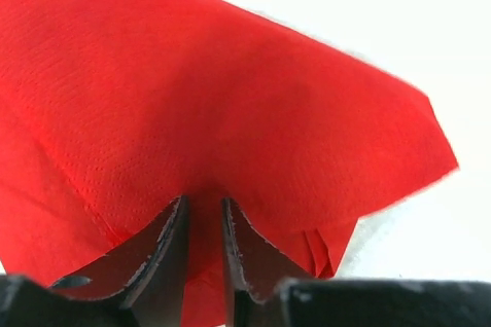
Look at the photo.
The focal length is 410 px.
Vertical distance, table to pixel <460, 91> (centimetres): 0.0
